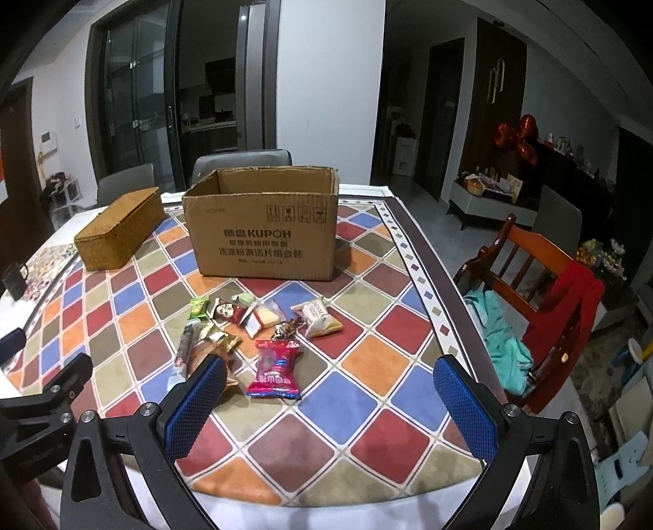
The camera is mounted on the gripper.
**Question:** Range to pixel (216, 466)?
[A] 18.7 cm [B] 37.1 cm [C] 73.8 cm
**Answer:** A

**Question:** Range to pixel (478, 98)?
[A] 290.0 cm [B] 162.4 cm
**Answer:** B

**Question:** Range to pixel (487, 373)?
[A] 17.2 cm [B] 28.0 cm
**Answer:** B

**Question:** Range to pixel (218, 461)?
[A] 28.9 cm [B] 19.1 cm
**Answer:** B

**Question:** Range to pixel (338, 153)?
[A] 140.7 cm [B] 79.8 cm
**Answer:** A

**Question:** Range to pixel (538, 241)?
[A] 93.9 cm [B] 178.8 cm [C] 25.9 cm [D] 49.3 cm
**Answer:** D

